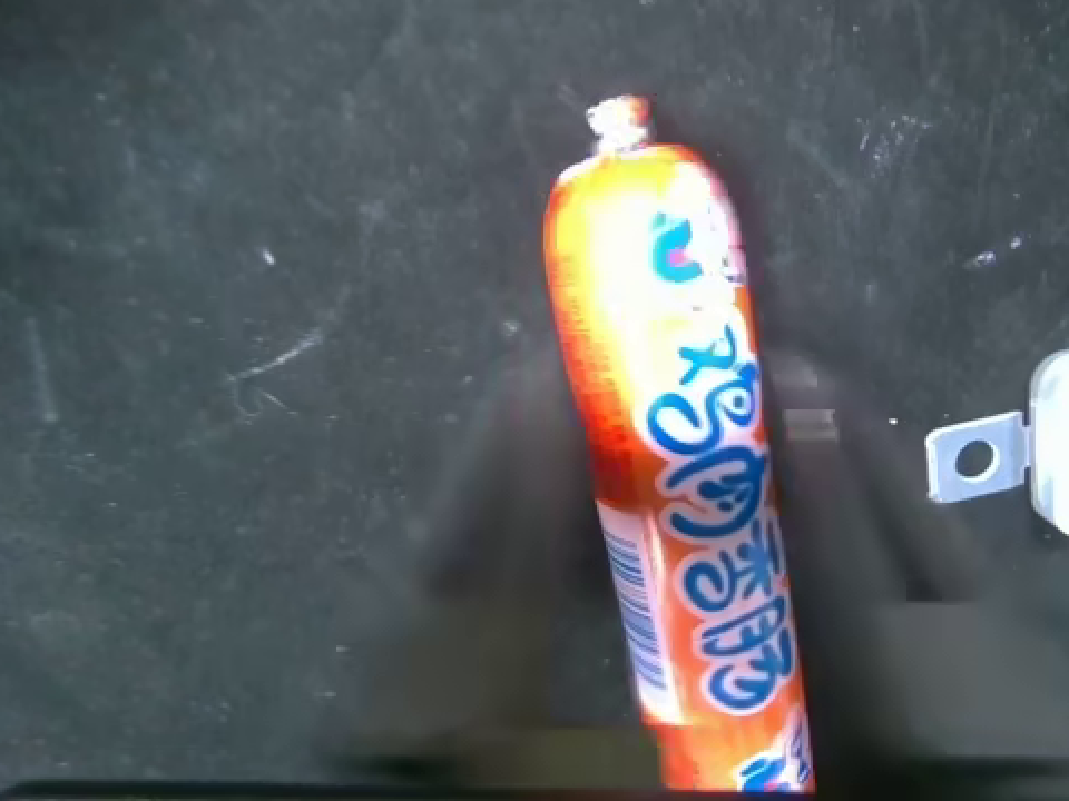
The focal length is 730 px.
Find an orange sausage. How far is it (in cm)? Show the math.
Pixel: (687, 466)
Edge pixels: (589, 465), (767, 437)
Apparent size = √((767 − 589)² + (465 − 437)²) = 180 px
Actual size ≈ 2.8 cm
Distance = focal length × actual size / apparent size = 730 × 2.8 / 180 = 11.4 cm
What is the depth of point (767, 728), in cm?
12.2
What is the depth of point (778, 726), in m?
0.123
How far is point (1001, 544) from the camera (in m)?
0.144
